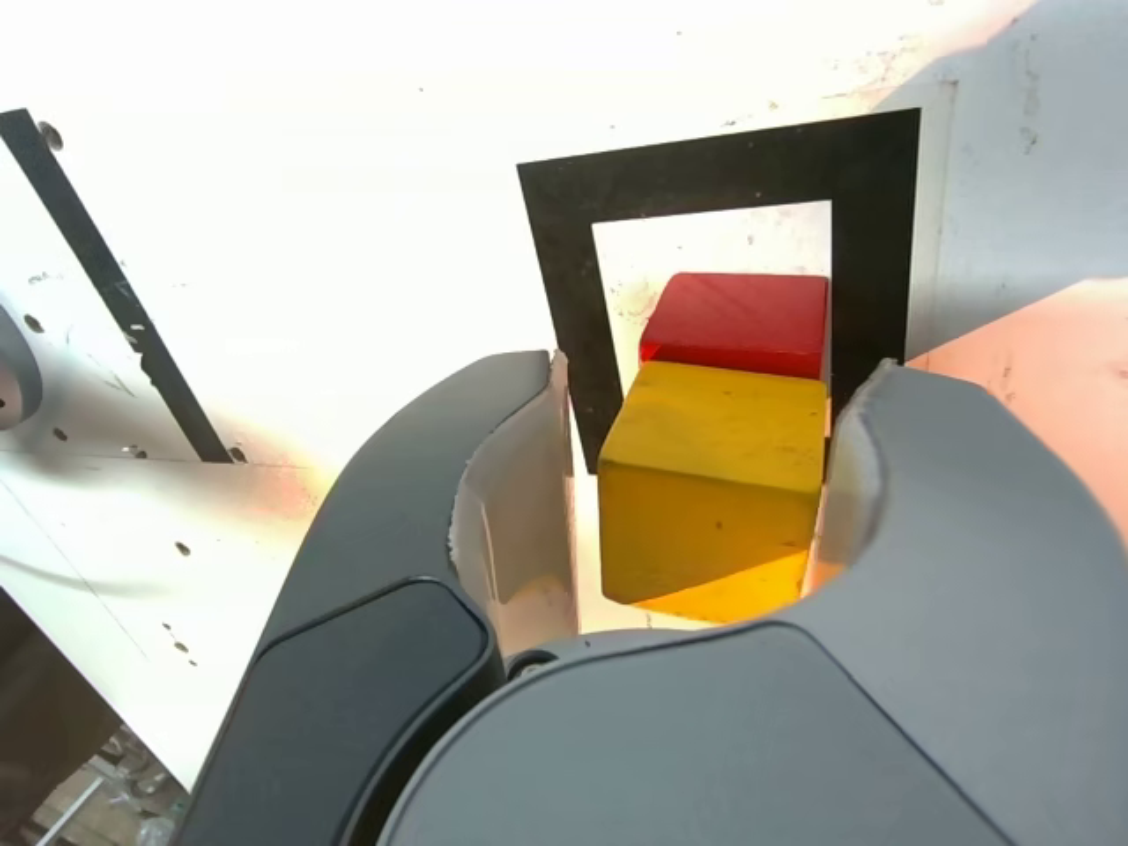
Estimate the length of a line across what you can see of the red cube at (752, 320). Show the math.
Real size ≈ 4.0 cm
Edges: (654, 310), (826, 329)
Apparent size = √((826 − 654)² + (329 − 310)²) = 173 px
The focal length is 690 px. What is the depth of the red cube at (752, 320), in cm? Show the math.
Distance = focal length × real size / apparent size = 690 × 4.0 / 173 = 16.0 cm
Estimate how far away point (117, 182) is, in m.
0.23
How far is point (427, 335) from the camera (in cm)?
23.0
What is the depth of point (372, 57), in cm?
18.1
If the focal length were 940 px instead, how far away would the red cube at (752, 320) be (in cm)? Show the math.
Distance = focal length × real size / apparent size = 940 × 4.0 / 173 = 21.7 cm
